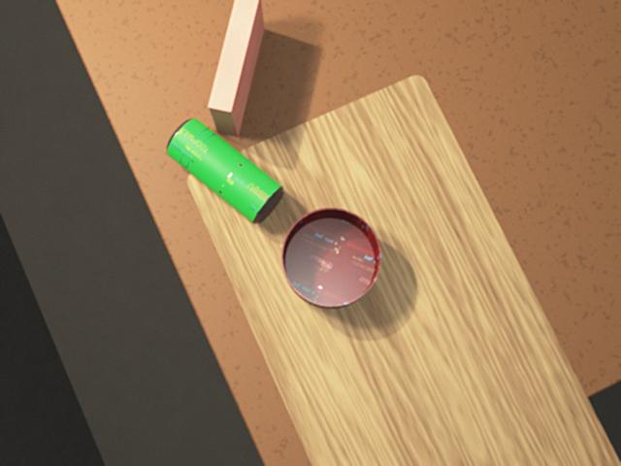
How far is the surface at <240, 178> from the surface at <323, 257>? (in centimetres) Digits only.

13.1

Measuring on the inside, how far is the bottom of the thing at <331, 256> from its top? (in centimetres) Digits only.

4.5

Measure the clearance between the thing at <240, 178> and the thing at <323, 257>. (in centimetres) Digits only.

3.4

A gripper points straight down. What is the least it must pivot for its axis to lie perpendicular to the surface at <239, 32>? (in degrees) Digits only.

0

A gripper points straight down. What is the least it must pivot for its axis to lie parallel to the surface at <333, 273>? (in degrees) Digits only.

90

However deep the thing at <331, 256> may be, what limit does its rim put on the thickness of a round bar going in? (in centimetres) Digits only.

10.4

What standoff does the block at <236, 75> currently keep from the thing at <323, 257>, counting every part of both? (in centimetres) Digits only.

12.9

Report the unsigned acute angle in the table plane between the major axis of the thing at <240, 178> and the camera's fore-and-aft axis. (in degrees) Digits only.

54

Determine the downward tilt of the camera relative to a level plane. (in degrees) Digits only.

80

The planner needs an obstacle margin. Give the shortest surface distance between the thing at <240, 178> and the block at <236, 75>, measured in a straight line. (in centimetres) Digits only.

0.7

